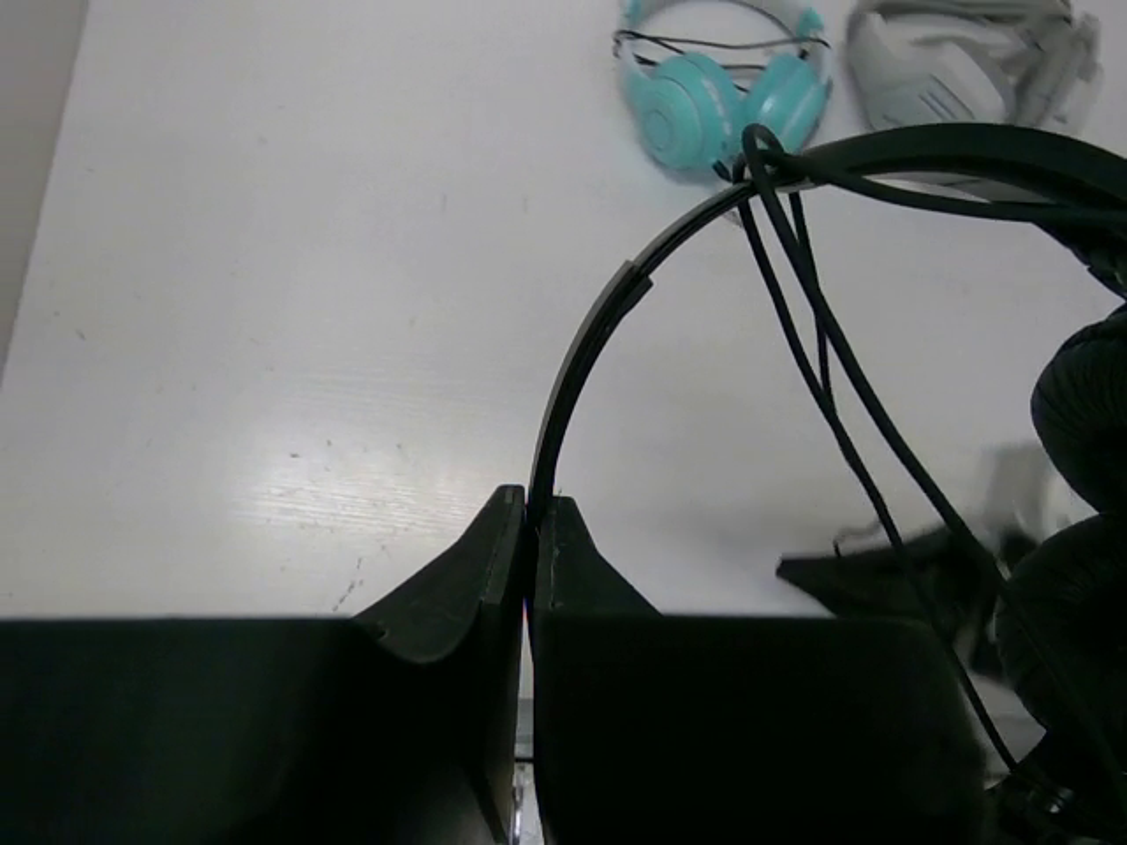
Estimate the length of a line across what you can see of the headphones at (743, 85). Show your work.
Real span ≈ 16.0 cm
Opposite edges: (622, 85), (830, 85)
Span in pixels = 830 − 622 = 208 px
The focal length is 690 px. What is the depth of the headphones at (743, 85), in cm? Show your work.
Distance = focal length × real span ÷ span in pixels = 690 × 16.0 ÷ 208 = 53.1 cm
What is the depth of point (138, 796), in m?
0.03
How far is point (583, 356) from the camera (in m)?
0.13
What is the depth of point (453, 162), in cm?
55.8
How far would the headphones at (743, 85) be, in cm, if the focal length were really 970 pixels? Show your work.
Distance = focal length × real span ÷ span in pixels = 970 × 16.0 ÷ 208 = 74.6 cm
